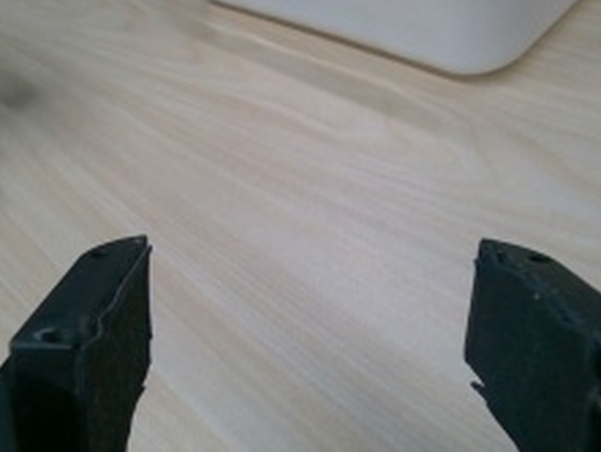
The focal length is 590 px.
Operator: How much distance lies between the point at <216, 159> and the point at <129, 93>, point to point?
(a) 3.6 inches (b) 1.5 inches (c) 2.4 inches
Robot: a
Operator: Depth ordering question: the point at <216, 159> in front of the point at <390, 289> relative to the camera?
(a) No (b) Yes
Robot: a
Operator: What's the distance between the point at <104, 311> and the point at <564, 115>?
(a) 15.2 inches (b) 7.9 inches (c) 4.1 inches (d) 29.4 inches
Robot: b
Operator: What's nearer the camera in this picture, the point at <564, 115> or the point at <221, 50>?
(a) the point at <564, 115> (b) the point at <221, 50>
Robot: a
Operator: Looking at this photo, what's the depth of the point at <129, 93>?
(a) 12.7 inches (b) 7.1 inches
Robot: a
